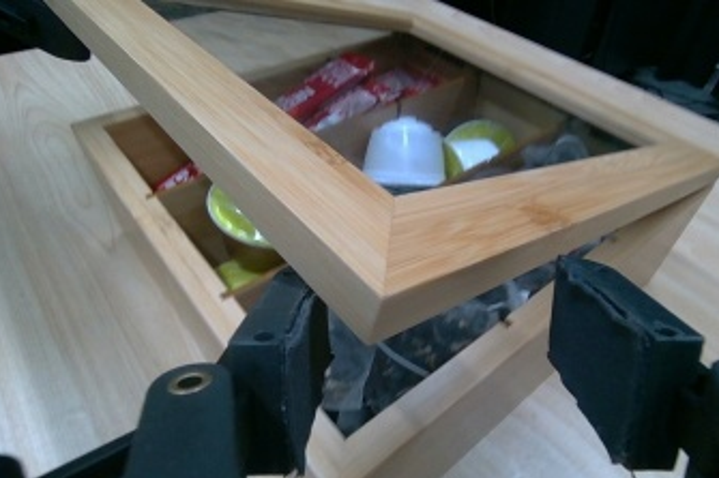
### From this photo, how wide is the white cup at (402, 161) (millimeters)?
38

